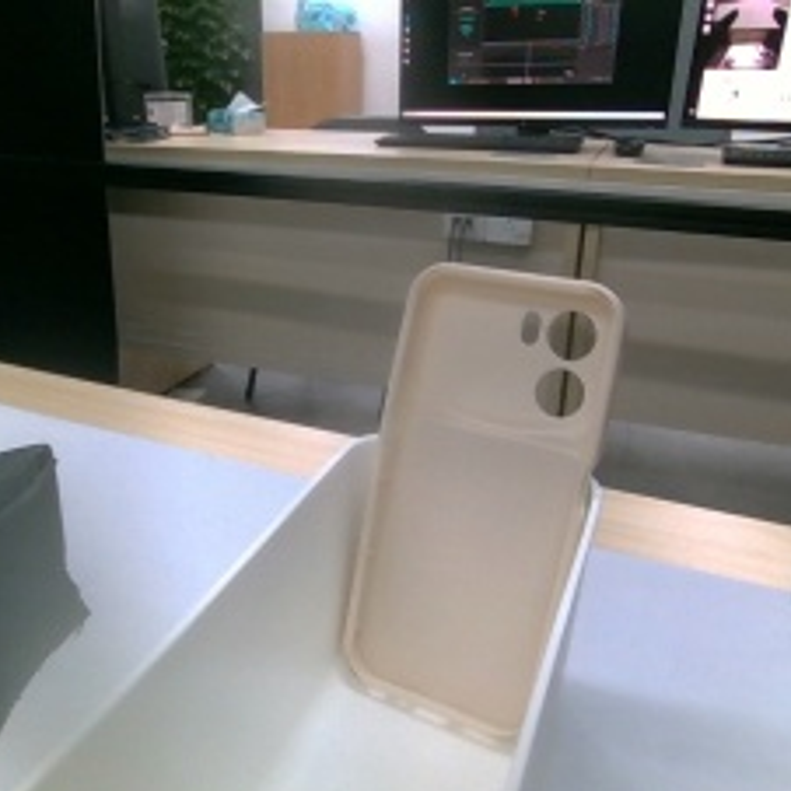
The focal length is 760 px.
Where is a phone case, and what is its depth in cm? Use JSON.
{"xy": [509, 337], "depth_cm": 28.0}
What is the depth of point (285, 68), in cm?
407.9
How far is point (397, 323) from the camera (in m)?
1.613
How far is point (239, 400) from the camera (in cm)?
220.8
